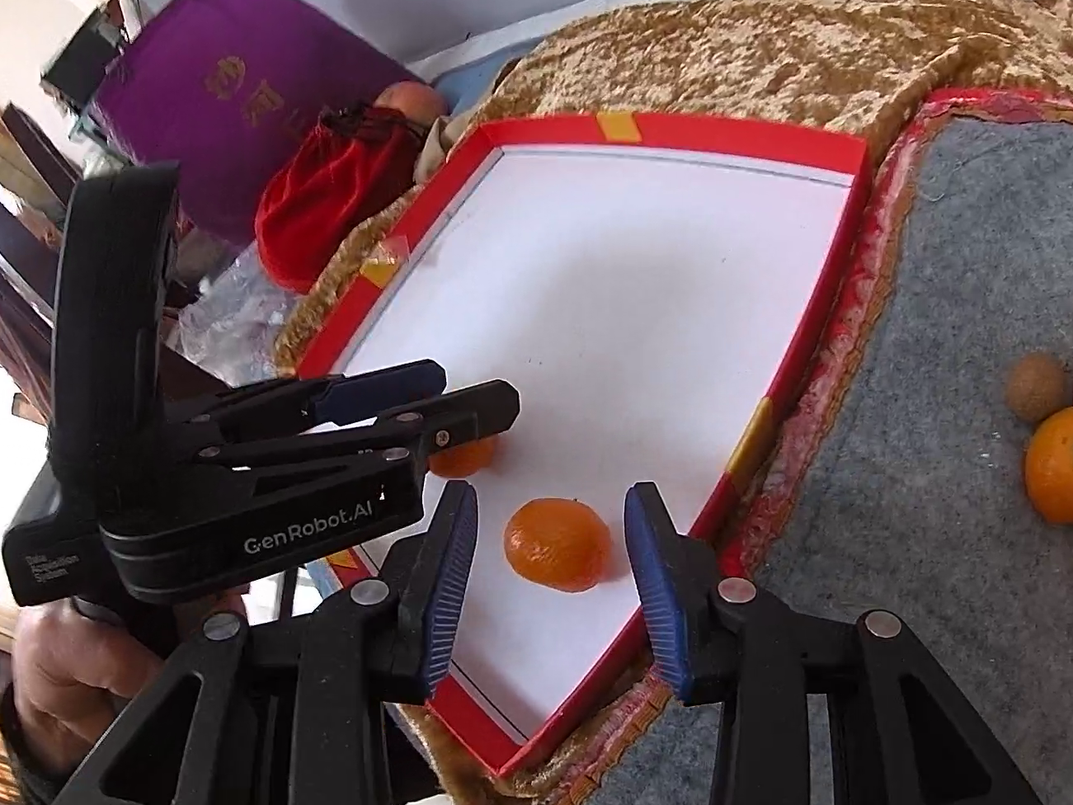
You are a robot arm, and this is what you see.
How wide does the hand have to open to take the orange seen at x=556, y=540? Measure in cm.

About 3.2 centimeters.

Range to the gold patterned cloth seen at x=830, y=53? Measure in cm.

About 20.2 centimeters.

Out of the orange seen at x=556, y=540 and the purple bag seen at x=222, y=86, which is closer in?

The orange.

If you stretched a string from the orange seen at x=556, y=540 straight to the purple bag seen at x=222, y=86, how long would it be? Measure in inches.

About 19.3 inches.

